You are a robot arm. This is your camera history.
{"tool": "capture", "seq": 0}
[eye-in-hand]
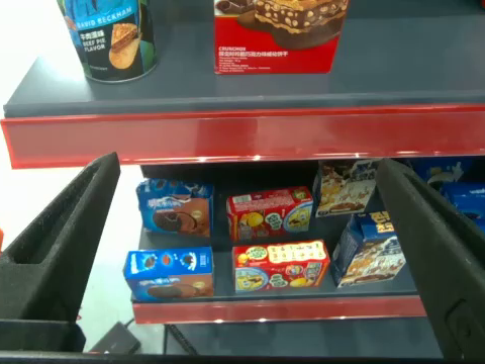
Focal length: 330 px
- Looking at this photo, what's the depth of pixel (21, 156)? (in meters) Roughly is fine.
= 0.24
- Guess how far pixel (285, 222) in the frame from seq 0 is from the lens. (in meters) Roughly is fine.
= 0.61
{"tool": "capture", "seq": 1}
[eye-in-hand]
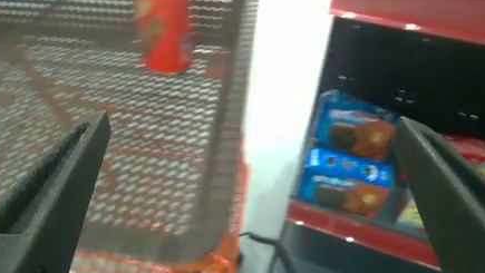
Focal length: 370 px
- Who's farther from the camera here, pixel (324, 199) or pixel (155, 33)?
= pixel (324, 199)
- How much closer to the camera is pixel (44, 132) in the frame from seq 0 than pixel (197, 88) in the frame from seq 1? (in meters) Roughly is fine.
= 0.18
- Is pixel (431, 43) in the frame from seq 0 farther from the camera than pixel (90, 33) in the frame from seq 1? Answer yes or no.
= no
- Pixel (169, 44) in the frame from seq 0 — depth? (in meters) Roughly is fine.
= 0.30
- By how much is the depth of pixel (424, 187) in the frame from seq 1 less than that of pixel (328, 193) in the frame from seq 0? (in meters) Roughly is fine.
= 0.51
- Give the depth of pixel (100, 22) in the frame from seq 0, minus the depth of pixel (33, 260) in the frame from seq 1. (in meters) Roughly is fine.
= 0.15
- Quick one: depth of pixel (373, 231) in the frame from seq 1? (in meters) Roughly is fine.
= 0.61
